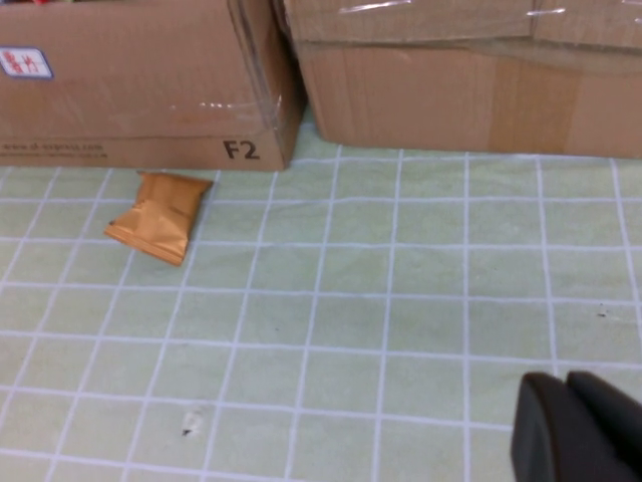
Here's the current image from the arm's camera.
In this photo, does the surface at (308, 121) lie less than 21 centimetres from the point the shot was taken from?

No

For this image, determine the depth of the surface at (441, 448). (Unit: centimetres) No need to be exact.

33 centimetres

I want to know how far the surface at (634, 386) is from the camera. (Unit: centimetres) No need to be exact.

33 centimetres

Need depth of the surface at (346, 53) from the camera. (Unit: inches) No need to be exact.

15 inches

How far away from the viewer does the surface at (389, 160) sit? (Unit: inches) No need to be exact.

18 inches

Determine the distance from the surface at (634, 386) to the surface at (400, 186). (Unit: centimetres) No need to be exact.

20 centimetres

